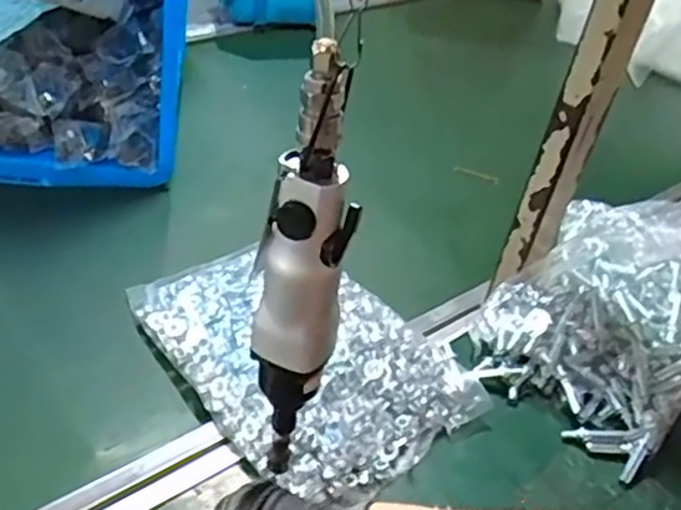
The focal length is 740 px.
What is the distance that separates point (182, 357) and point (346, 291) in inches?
6.38

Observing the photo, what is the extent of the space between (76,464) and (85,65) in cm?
47.0

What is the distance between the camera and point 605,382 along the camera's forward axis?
640 mm

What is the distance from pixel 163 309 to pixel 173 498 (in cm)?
17.4

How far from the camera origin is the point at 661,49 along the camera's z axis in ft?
4.037

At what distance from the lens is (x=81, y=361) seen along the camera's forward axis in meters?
0.615

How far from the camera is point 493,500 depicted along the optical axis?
57.2cm

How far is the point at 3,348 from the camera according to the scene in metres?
0.603

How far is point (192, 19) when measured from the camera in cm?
119.5

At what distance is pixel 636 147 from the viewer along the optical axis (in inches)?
50.81

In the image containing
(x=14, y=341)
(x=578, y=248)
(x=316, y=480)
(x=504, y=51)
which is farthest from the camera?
(x=504, y=51)

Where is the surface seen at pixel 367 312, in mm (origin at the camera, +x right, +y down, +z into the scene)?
(24, 51, 649)

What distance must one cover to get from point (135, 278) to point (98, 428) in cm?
16.1

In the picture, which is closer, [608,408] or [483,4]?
[608,408]

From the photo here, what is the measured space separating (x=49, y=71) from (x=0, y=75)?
0.050 m

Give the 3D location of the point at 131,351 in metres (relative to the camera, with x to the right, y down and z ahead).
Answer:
(-0.181, 0.084, 0.631)

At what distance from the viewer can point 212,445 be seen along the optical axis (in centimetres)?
56.2

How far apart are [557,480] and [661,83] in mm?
856

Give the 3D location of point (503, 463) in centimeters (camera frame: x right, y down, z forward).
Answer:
(13.1, 16.9, 60.2)

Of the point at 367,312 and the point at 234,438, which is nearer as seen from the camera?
the point at 234,438

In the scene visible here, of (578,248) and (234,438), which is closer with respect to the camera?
(234,438)

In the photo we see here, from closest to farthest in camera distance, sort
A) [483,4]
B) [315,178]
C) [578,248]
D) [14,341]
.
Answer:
[315,178] < [14,341] < [578,248] < [483,4]

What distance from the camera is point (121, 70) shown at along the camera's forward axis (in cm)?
82.0
